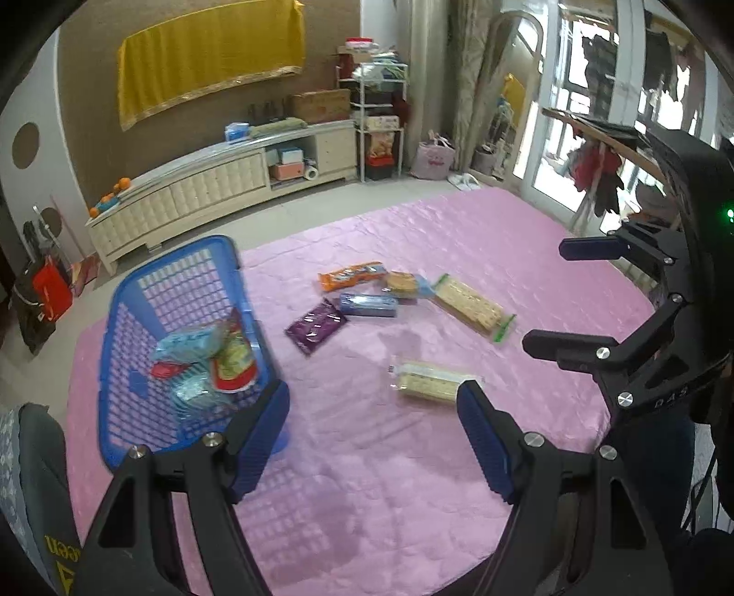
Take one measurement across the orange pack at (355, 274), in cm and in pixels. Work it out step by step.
Physical size: about 10.5 cm
Edge pixels: (319, 284), (385, 267)
Size in pixels = sqrt((385 - 319)^2 + (284 - 267)^2) = 68 px
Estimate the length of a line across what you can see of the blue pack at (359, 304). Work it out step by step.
Physical size: about 8.2 cm
Edge pixels: (337, 304), (398, 306)
Size in pixels = sqrt((398 - 337)^2 + (306 - 304)^2) = 61 px
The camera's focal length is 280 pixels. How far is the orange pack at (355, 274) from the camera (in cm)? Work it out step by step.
Distance = focal length * physical size / size in pixels = 280 * 10.5 / 68 = 43.2 cm
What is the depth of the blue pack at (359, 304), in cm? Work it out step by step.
Distance = focal length * physical size / size in pixels = 280 * 8.2 / 61 = 37.6 cm
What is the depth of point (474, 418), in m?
0.09
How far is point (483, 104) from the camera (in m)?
1.58
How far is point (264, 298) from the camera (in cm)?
41.6
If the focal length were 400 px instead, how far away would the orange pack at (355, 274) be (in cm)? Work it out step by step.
Distance = focal length * physical size / size in pixels = 400 * 10.5 / 68 = 61.8 cm
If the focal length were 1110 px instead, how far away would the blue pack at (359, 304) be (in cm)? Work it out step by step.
Distance = focal length * physical size / size in pixels = 1110 * 8.2 / 61 = 149.2 cm
